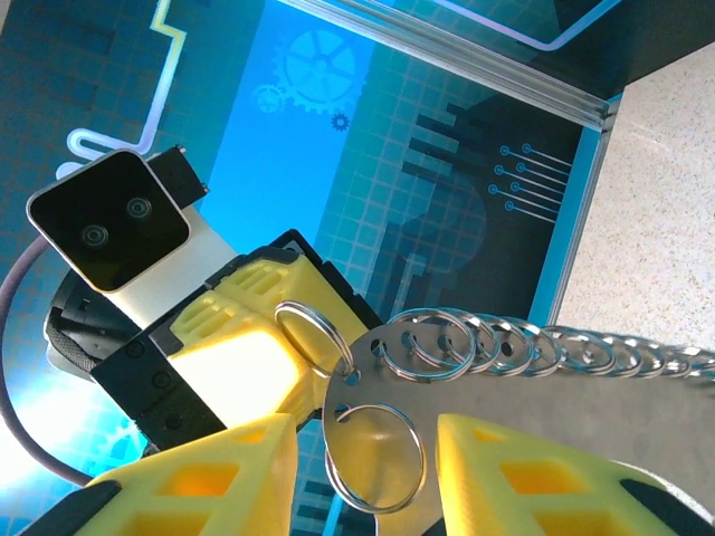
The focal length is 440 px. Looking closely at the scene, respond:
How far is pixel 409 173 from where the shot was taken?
2.486 feet

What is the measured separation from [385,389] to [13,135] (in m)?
0.781

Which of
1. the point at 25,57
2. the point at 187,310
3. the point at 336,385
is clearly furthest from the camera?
the point at 25,57

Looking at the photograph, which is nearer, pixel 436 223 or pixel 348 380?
pixel 348 380

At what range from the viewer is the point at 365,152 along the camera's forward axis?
2.439ft

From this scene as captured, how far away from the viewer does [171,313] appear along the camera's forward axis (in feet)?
0.551

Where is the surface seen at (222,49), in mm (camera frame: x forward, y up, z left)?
(694, 357, 218)

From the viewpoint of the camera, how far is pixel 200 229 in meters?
0.183

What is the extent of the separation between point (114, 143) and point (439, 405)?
727 millimetres

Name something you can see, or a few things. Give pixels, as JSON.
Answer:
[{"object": "keyring", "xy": [544, 371]}]

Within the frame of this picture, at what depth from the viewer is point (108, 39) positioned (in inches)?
26.04

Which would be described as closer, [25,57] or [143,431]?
[143,431]

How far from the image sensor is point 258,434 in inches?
3.15

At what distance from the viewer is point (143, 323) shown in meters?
0.174

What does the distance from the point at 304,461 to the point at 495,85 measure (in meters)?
0.733

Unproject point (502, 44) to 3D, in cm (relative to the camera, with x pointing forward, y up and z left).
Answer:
(71.4, 37.6, -23.5)

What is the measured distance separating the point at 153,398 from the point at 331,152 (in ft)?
2.044

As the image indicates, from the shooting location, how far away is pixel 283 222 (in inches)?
28.47
